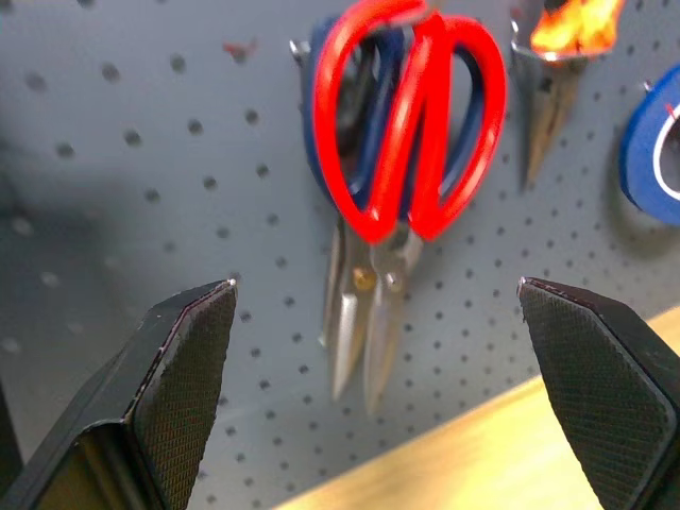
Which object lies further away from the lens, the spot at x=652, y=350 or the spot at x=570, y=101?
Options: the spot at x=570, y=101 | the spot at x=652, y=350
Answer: the spot at x=570, y=101
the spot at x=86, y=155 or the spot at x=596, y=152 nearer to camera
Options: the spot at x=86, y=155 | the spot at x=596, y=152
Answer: the spot at x=86, y=155
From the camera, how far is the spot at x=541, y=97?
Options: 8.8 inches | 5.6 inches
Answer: 8.8 inches
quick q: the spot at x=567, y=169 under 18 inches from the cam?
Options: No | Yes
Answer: Yes
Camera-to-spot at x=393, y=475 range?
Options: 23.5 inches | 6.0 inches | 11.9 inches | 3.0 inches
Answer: 11.9 inches
